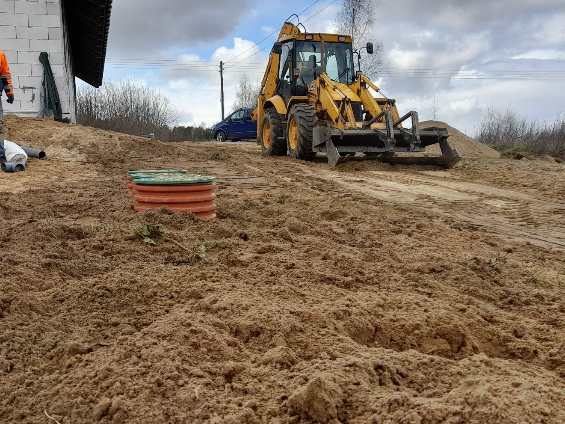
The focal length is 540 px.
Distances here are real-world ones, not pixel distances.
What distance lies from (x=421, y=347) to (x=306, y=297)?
2.26 feet

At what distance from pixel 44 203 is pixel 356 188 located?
4660 millimetres

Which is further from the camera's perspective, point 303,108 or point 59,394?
point 303,108

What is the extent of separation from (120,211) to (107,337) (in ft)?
8.78

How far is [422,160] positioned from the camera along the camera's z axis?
11791 millimetres

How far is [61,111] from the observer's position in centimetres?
1145

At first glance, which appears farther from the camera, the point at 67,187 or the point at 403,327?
the point at 67,187

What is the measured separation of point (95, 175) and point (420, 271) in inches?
226

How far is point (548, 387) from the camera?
209 centimetres

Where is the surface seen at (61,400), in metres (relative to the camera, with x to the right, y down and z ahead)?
(-0.84, 0.71, 2.00)

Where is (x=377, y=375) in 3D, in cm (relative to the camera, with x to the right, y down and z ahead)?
(36, 63, 212)

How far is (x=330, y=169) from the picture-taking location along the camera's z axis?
10.8m

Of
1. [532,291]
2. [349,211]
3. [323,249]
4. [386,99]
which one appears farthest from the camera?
[386,99]

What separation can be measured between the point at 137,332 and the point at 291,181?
6203mm

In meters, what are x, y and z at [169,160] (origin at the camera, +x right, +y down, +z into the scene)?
(-2.19, -1.00, 10.24)

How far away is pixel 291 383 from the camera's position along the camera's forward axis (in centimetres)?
205

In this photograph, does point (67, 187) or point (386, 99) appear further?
point (386, 99)

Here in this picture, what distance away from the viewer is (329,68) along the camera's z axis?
43.2 ft

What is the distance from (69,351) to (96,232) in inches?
74.5

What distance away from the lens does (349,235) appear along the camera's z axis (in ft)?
15.7

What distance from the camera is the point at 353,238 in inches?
183

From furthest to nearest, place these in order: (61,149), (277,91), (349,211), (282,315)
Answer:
(277,91)
(61,149)
(349,211)
(282,315)

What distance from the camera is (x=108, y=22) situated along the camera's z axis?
13.9 m
